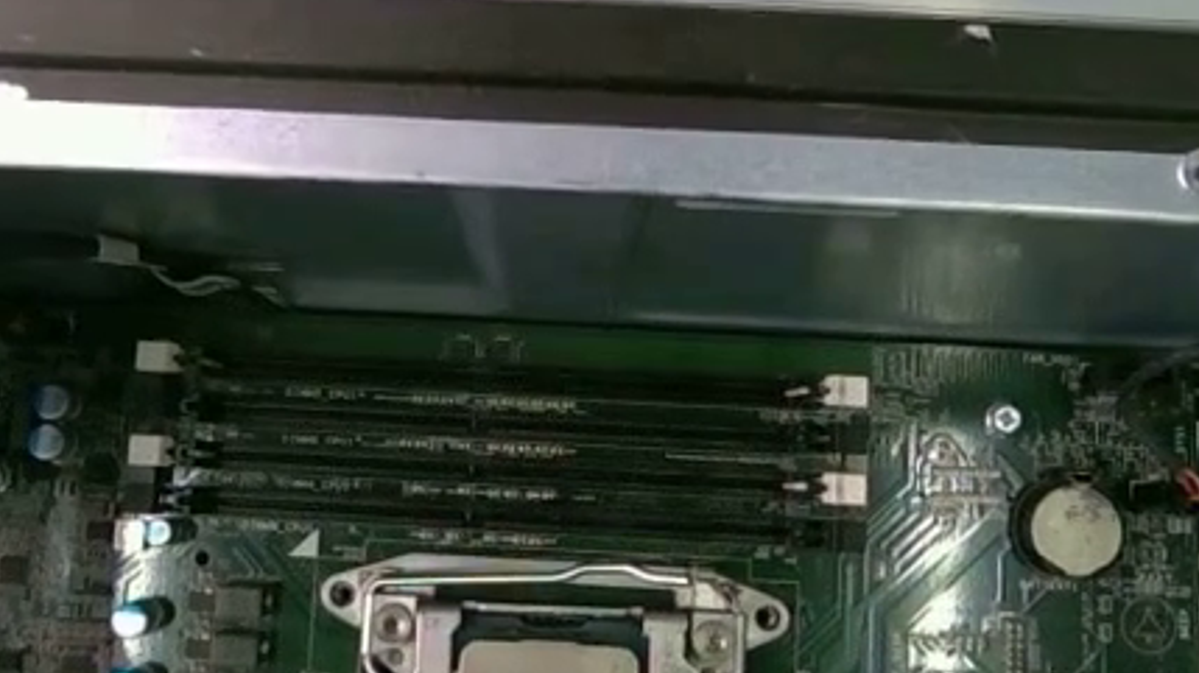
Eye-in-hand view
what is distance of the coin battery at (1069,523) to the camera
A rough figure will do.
9 in
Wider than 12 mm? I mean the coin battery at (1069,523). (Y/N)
Y
